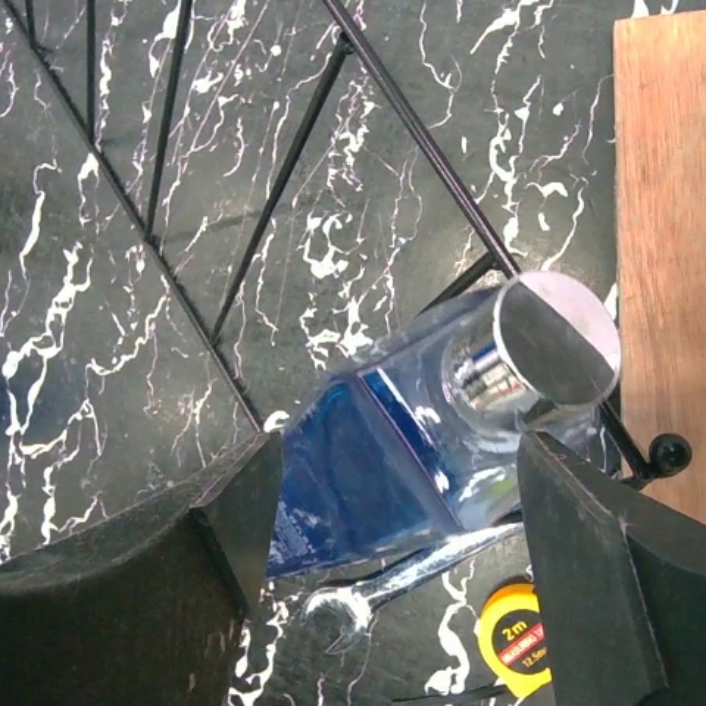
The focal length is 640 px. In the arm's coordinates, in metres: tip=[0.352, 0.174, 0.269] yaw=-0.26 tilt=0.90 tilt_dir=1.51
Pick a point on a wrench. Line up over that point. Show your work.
Wrench: pixel (356, 599)
Going straight down, the gripper lands at: (412, 434)
Error right in the image: about -0.090 m
Error up in the image: about -0.136 m
Image right, in the arm's axes = (cos(yaw), sin(yaw)) = (cos(-0.26), sin(-0.26)) = (0.966, -0.257)
Image up, in the arm's axes = (-sin(yaw), cos(yaw)) = (0.257, 0.966)
Move = error right * image right + error up * image up = -0.090 * (0.966, -0.257) + (-0.136) * (0.257, 0.966) = (-0.122, -0.108) m
Goal = tip + move = (0.352, 0.174) + (-0.122, -0.108) = (0.230, 0.066) m
Distance to move = sqrt((-0.122)^2 + (-0.108)^2) = 0.163 m
Lined up to begin with (within 0.02 m)? 0.163 >= 0.02, so no
